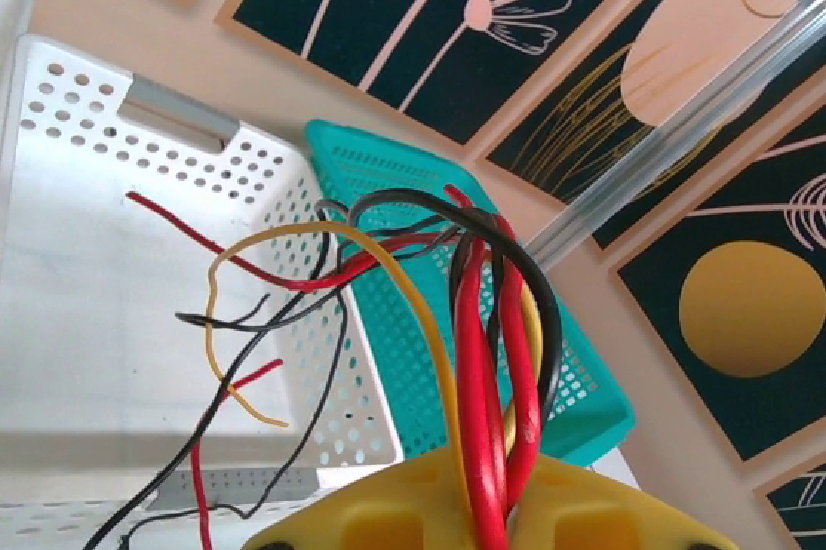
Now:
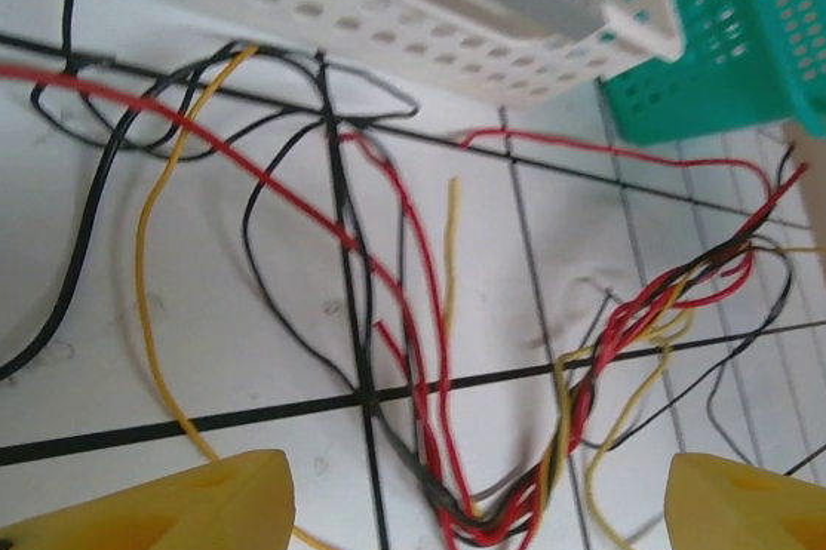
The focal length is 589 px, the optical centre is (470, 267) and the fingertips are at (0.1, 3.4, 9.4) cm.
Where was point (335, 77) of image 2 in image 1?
[133, 545]
